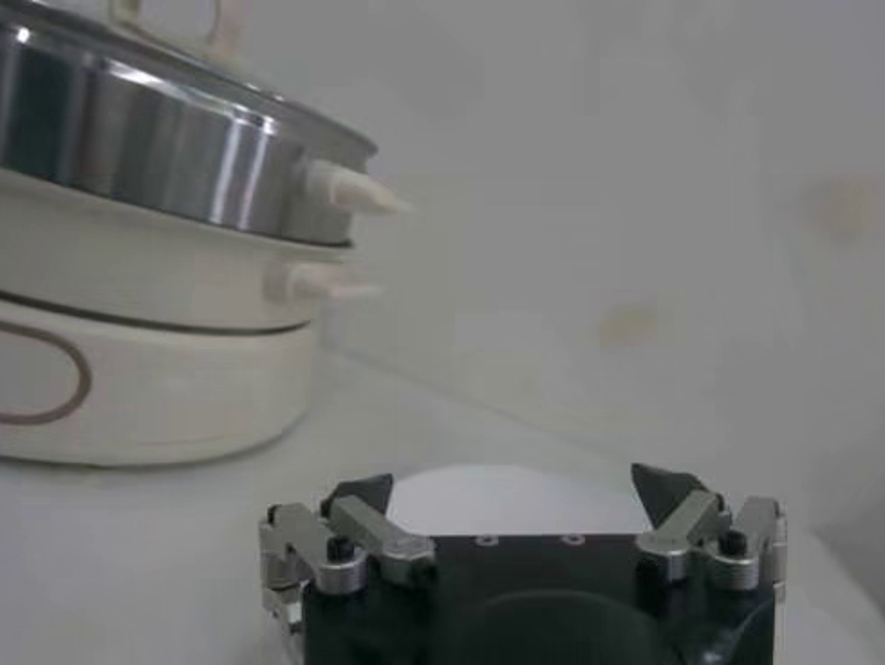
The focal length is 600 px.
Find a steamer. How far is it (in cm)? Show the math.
Location: (105, 364)
Edges: (152, 37), (152, 465)
Span in the image = 465 - 37 = 428 px
True span ~ 22.2 cm
Depth = focal length * true span / span in the image = 600 * 22.2 / 428 = 31.1 cm
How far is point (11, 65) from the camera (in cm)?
25.0
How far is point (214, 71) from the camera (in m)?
0.286
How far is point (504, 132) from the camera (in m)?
0.631
